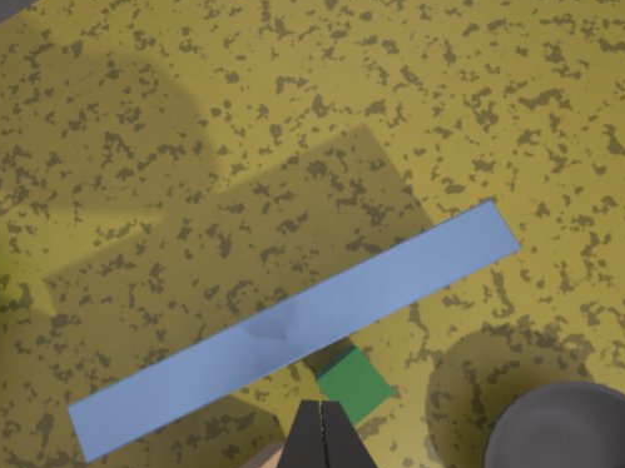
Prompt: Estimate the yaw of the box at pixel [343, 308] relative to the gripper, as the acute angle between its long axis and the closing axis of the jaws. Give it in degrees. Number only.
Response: 28

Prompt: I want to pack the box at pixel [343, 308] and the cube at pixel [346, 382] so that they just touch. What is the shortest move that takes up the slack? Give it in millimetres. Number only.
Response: 10

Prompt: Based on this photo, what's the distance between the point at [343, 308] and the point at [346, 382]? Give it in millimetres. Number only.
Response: 49

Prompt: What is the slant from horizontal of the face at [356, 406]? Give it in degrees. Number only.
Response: 0

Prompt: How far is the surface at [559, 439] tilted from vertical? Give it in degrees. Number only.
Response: 90

